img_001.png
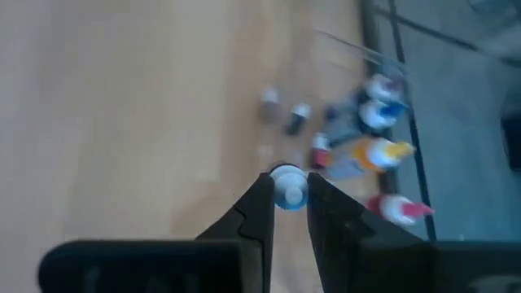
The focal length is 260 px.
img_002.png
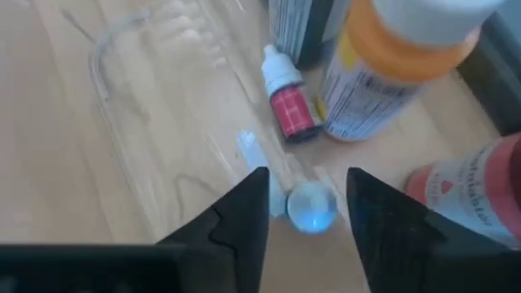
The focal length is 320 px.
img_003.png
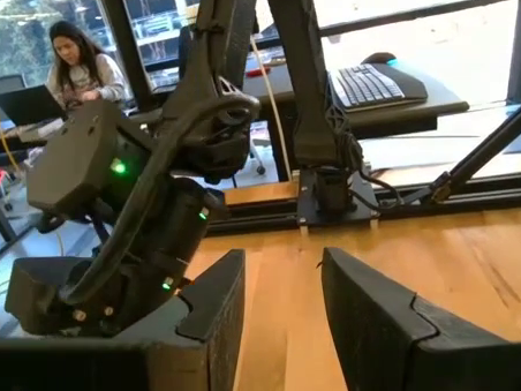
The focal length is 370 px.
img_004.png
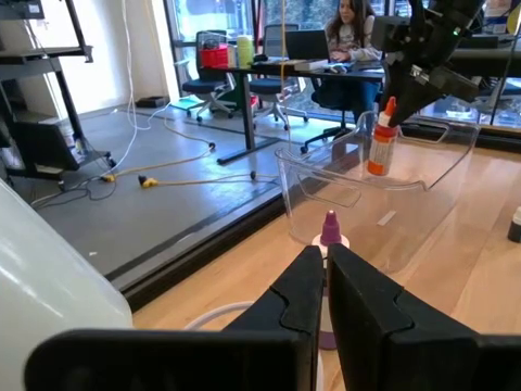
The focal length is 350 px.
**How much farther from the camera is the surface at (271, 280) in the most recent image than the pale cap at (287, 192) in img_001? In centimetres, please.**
26.3

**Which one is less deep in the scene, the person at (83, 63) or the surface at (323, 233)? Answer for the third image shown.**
surface at (323, 233)

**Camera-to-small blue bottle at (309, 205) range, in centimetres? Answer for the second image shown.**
11.0

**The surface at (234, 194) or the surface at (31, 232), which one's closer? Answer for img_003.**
surface at (234, 194)

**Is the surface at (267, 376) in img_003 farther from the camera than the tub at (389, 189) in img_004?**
Yes

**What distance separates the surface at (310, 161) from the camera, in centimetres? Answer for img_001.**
34.8

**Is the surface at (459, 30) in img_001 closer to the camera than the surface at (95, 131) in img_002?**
No

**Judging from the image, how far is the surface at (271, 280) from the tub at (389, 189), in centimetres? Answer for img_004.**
15.0

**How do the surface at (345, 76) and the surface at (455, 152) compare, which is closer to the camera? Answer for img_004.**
surface at (455, 152)

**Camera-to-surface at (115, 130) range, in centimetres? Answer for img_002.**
16.0

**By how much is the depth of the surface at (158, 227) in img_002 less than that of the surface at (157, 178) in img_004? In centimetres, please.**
263.7

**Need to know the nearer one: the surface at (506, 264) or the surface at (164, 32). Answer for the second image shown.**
surface at (506, 264)

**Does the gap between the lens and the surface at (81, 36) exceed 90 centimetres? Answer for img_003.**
Yes

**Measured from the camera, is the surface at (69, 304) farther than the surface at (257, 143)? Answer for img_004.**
No

